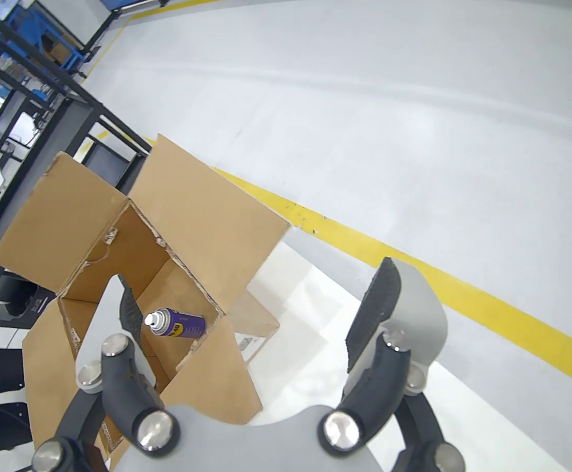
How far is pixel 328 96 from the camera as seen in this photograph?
1.329 meters

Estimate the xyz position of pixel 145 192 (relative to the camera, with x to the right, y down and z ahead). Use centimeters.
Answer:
(-21.9, -6.5, 36.9)

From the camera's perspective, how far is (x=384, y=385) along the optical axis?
0.065 m

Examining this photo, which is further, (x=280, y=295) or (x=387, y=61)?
(x=387, y=61)

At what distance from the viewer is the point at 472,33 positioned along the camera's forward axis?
115.9cm

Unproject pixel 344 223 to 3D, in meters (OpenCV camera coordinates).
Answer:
(0.230, -0.041, 1.034)

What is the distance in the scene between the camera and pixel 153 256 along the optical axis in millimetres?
489

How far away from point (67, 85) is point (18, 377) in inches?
39.17

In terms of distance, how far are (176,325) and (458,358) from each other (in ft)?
2.701

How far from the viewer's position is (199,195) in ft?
1.006

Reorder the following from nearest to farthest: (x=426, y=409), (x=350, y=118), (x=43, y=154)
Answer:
1. (x=426, y=409)
2. (x=43, y=154)
3. (x=350, y=118)

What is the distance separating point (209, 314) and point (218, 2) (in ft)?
9.741

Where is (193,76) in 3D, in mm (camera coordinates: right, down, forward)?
(-723, -1230, 1887)

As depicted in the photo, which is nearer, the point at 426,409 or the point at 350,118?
the point at 426,409

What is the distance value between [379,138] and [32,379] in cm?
130.3

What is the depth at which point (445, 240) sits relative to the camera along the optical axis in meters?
0.887

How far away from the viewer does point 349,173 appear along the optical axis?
1116 mm

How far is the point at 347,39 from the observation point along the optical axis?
143.9cm

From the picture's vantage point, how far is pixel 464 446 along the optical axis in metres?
0.265

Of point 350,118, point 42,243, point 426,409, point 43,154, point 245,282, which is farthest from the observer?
point 350,118

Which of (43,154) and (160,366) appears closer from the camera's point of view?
(160,366)

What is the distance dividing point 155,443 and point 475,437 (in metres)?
0.368

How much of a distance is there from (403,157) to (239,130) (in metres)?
0.916
